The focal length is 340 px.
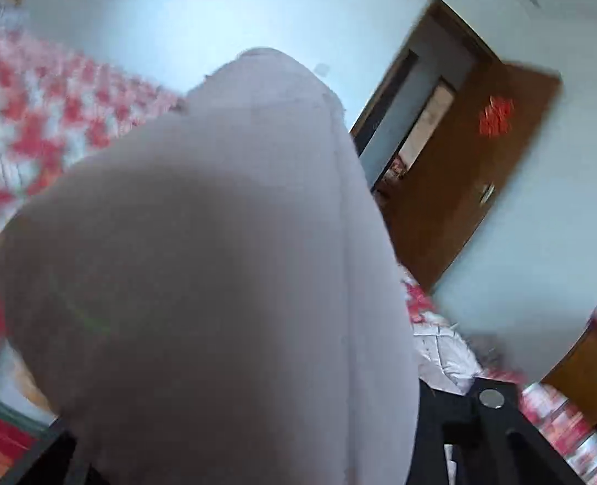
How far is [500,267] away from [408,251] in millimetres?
783

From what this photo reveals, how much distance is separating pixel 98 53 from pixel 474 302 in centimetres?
281.9

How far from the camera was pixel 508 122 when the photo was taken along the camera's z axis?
1.98m

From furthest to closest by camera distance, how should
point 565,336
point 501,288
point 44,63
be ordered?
point 501,288 > point 565,336 > point 44,63

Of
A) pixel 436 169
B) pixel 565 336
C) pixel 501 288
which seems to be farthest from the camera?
pixel 436 169

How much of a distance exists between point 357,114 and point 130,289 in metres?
2.36

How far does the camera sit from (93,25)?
1377mm

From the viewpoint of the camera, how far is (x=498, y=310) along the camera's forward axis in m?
1.88

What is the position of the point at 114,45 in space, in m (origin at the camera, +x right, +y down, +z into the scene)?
(-1.044, -1.108, 1.494)

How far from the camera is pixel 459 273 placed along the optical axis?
223.3 cm

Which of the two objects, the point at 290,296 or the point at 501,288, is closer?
the point at 290,296

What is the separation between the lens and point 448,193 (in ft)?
7.76

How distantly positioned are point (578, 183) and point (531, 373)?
117.6 cm

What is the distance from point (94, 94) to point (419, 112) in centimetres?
363.5

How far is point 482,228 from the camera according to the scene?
7.056ft

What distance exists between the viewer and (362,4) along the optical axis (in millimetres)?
1772

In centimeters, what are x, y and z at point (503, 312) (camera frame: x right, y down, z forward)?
(129.3, 45.7, 184.7)

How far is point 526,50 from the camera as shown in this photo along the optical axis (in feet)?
6.61

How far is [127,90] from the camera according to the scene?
96.6cm

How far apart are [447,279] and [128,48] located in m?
2.59

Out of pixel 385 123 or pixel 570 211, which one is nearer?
pixel 570 211

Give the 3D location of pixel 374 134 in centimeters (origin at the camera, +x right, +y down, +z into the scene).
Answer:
(87.3, -122.0, 369.7)

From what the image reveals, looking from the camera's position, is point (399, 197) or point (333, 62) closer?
point (333, 62)
